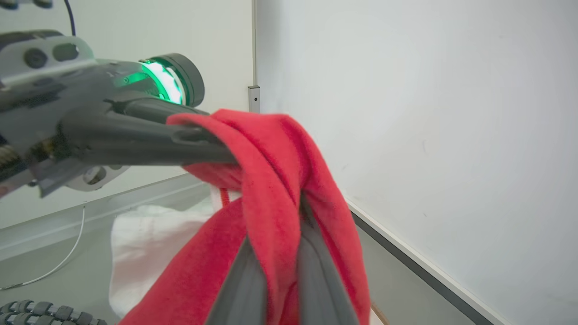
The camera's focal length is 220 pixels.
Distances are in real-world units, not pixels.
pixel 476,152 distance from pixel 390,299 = 41.9 centimeters.
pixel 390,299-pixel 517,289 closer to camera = Pixel 517,289.
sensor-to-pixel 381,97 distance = 56.8 centimeters.
